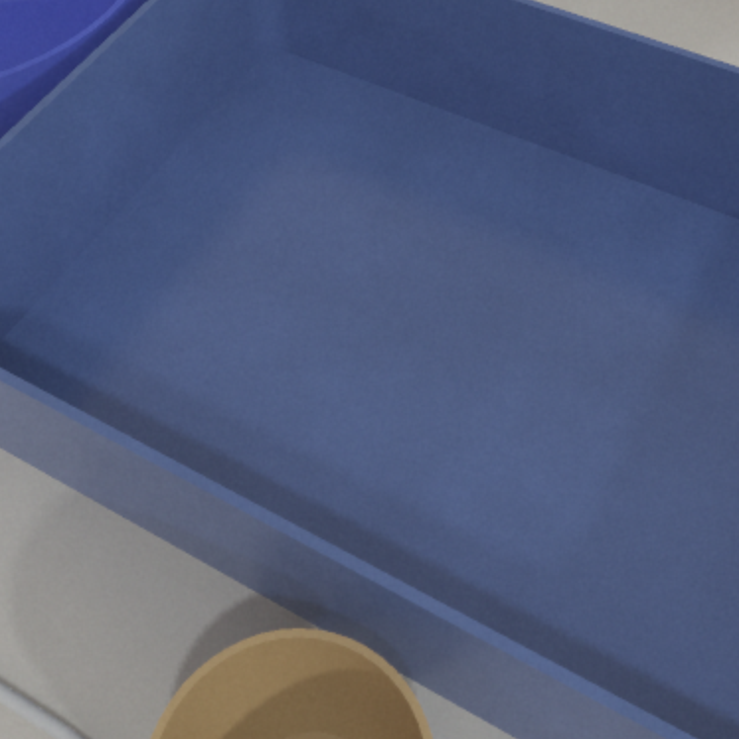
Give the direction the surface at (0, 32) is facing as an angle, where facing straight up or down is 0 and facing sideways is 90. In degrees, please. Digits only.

0

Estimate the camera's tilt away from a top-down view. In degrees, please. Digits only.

31

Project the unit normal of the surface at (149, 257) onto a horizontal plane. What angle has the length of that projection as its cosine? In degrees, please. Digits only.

90

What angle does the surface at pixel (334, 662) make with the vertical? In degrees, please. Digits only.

5

